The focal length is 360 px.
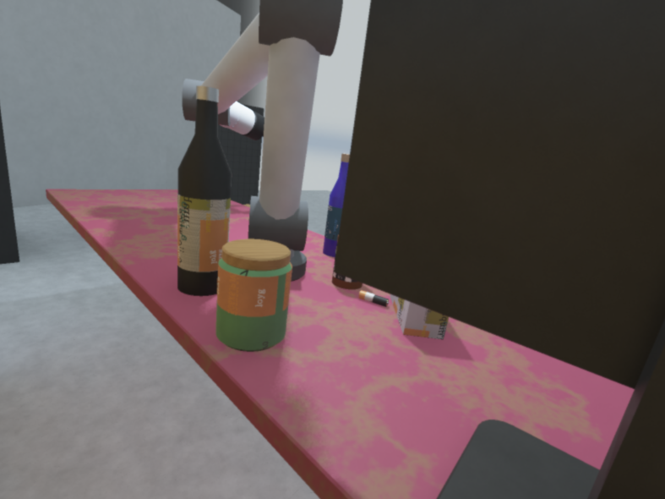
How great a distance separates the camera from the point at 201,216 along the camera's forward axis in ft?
1.70

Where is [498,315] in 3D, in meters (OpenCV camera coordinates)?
(0.120, 0.048, 0.259)

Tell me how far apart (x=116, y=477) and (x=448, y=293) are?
3.441ft

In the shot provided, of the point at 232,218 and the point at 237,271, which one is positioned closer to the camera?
the point at 237,271

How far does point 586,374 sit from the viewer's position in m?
0.48

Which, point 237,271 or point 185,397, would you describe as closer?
point 237,271

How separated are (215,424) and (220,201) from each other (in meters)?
0.87

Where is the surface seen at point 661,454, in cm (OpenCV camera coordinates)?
(17.5, 11.0, 19.3)

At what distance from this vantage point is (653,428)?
0.633ft

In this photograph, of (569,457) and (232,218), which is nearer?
(569,457)

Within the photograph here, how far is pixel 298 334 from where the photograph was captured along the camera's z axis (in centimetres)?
48.1

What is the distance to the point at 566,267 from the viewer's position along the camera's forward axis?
22.9cm

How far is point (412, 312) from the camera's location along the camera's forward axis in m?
0.51

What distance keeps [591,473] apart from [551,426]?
0.07 meters

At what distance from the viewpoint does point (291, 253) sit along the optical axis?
67.1 cm

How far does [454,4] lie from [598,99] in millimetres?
114

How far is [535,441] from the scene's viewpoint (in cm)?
33.3

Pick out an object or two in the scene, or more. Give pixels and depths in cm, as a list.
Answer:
- bottle [203,201]: 51.1 cm
- jar [253,294]: 40.1 cm
- battery [373,298]: 60.3 cm
